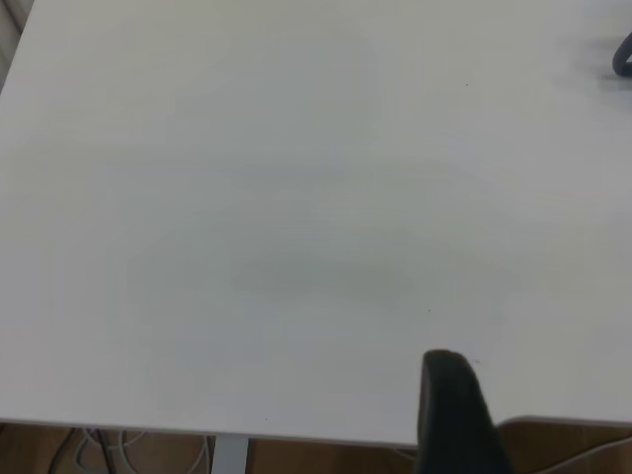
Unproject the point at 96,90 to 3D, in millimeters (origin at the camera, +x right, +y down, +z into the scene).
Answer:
(-199, -133, 598)

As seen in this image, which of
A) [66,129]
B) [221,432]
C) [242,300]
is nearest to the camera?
[221,432]

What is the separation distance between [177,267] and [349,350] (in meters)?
0.150

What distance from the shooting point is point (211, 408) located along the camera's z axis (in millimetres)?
460

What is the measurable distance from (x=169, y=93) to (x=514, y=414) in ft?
1.296

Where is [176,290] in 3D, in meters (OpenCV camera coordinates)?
(-0.107, 0.041, 0.503)

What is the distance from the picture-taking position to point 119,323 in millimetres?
492

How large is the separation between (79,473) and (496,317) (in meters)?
0.979

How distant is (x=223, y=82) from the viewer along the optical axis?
1.958 feet

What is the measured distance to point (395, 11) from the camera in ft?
2.062

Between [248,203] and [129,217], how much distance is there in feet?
0.320

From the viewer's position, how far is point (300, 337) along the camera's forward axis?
1.579ft

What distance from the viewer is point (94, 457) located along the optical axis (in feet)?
3.951

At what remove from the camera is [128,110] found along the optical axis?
23.08 inches

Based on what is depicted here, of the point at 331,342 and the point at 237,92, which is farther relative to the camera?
the point at 237,92

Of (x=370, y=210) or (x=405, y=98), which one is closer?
(x=370, y=210)

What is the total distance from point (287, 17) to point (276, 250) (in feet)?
0.818

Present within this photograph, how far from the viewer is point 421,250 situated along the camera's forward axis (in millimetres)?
510

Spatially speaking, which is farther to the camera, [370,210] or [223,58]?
[223,58]

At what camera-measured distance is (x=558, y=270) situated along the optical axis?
1.632ft

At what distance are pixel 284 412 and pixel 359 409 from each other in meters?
0.053

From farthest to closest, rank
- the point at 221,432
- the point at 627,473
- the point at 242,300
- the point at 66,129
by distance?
the point at 627,473 > the point at 66,129 > the point at 242,300 > the point at 221,432

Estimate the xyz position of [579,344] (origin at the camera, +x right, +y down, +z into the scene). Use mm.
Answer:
(189, 77, 470)
